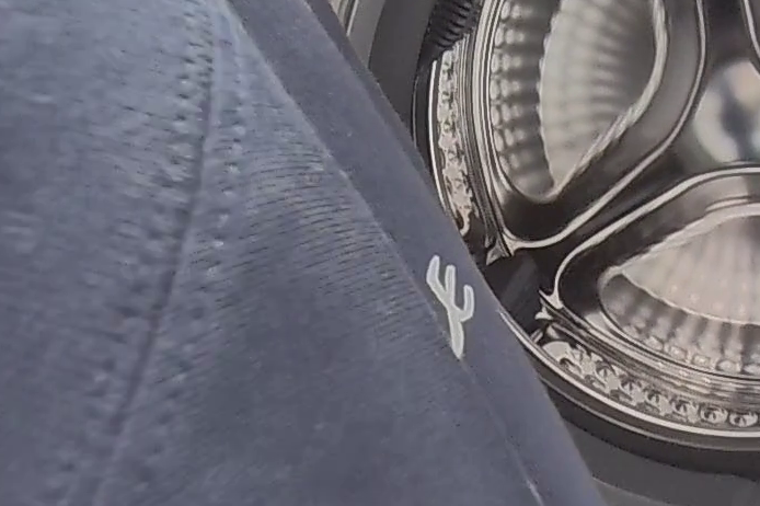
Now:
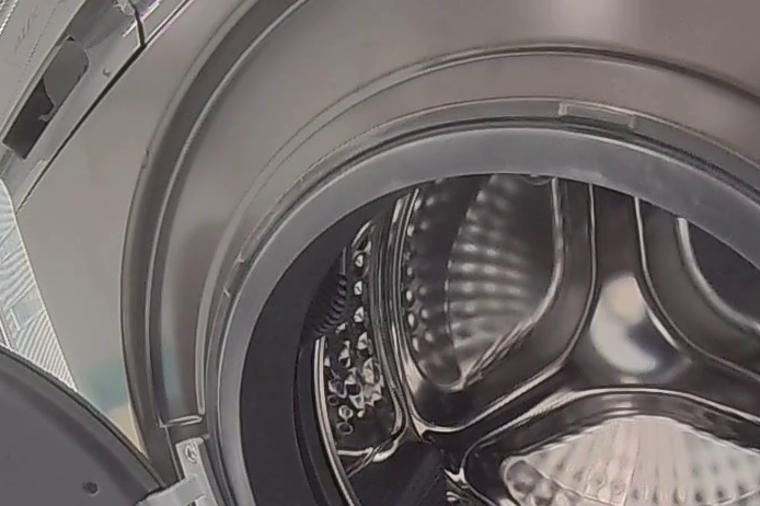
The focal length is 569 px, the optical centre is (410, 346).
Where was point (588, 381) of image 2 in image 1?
[693, 174]
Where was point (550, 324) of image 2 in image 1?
[653, 114]
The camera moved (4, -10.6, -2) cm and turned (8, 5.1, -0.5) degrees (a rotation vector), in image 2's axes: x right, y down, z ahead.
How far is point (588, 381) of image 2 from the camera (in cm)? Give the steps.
Match in image 1: (693, 174)
Lens distortion: too large to triangulate
Depth by eye ≈ 47.7 cm
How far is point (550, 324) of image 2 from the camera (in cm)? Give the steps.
Match in image 1: (653, 114)
Lens distortion: too large to triangulate
Depth by eye ≈ 47.7 cm
